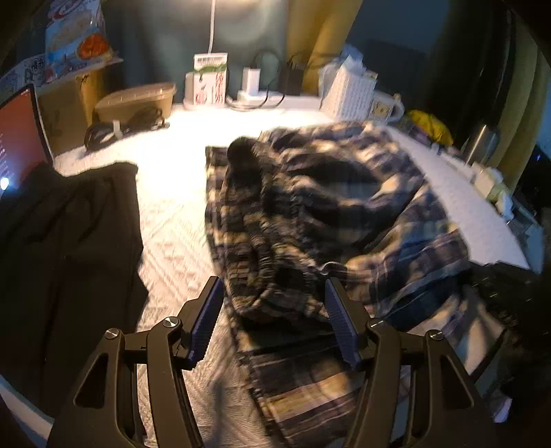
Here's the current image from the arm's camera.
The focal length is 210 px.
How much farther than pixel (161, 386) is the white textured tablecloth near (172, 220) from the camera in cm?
13.4
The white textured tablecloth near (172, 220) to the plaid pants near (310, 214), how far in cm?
12.3
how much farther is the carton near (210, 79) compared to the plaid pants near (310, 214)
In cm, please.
18.4
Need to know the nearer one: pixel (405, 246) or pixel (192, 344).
pixel (192, 344)
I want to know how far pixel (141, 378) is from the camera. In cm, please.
8.9
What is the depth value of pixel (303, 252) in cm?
11.7
